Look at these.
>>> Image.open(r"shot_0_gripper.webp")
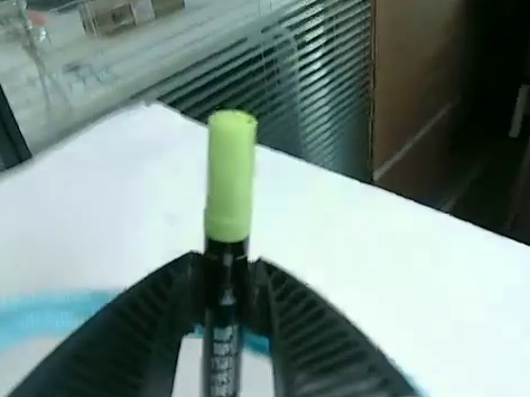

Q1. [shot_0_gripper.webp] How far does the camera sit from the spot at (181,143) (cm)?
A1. 54.9

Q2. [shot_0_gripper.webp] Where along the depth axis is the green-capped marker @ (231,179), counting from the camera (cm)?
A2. 12.4

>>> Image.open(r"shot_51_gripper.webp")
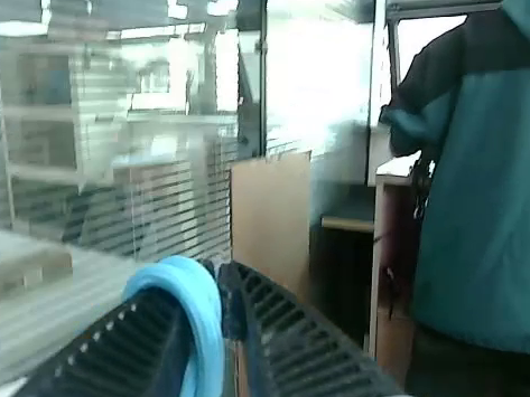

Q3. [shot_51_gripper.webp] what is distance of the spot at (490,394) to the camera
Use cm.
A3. 98.2

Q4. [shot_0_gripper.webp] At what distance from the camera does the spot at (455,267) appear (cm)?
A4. 38.6

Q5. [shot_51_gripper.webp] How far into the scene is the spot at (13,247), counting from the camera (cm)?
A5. 80.8

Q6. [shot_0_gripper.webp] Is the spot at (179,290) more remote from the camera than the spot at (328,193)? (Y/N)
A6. N.

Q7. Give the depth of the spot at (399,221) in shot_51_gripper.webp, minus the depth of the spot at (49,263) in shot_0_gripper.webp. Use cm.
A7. 92.3

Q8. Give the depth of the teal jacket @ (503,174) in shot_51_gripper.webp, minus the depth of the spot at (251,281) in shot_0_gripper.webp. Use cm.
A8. 76.4

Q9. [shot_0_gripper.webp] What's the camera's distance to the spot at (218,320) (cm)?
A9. 13.5

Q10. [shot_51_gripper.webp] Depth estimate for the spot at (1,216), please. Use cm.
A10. 78.5

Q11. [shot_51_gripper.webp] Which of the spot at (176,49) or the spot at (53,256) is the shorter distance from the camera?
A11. spot at (53,256)

